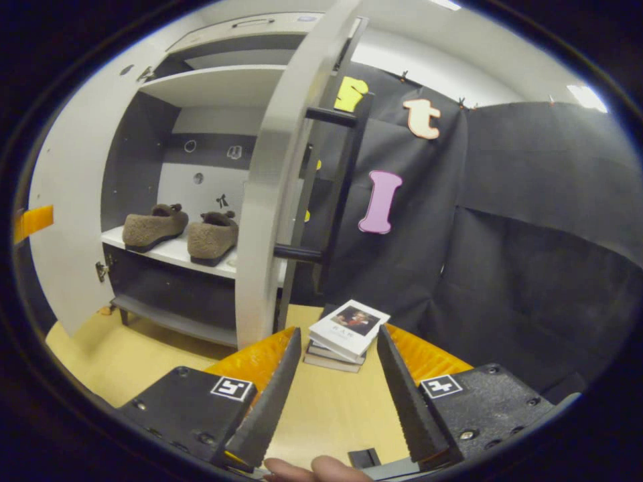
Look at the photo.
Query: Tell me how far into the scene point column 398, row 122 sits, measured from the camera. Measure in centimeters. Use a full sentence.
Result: Seen from the camera, point column 398, row 122 lies at a depth of 78.1 cm.
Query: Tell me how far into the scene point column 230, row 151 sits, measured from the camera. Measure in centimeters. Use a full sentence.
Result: The scene depth at point column 230, row 151 is 55.6 cm.
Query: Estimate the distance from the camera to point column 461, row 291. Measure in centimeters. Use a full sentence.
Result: Measured from the camera, point column 461, row 291 is 80.6 cm away.
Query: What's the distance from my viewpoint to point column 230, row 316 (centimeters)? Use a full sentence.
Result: The camera's distance to point column 230, row 316 comes out to 47.5 cm.
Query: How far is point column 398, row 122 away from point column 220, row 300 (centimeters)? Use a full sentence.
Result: A string stretched from point column 398, row 122 to point column 220, row 300 would measure 104.0 cm.
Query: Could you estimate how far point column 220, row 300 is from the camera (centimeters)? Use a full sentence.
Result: In camera coordinates, point column 220, row 300 has a depth of 53.3 cm.
